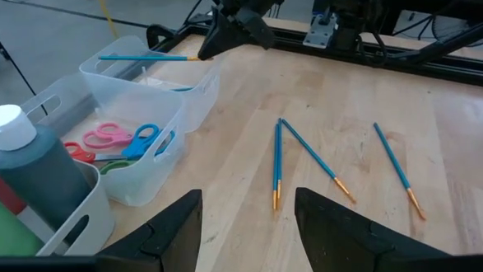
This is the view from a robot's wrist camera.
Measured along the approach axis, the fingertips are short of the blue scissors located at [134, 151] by 0.249 m.
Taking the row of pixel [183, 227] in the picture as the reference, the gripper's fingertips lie above it.
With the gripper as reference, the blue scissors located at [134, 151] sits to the left.
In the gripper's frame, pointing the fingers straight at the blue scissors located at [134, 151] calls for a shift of 0.132 m to the left and 0.072 m down.
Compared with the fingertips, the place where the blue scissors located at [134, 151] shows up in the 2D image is higher.
